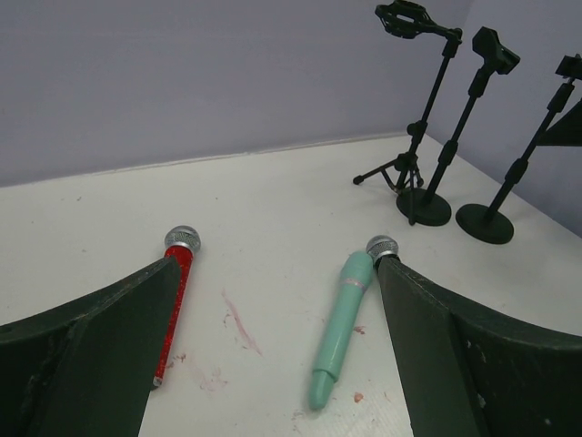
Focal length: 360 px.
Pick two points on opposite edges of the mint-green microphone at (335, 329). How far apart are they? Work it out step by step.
Physical size ≈ 3.0 cm
Edges: (327, 327), (350, 334)
Size in the image = √((350 − 327)² + (334 − 327)²) = 24 px
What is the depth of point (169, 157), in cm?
73.1
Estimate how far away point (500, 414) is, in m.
0.07
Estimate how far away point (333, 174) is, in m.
0.78
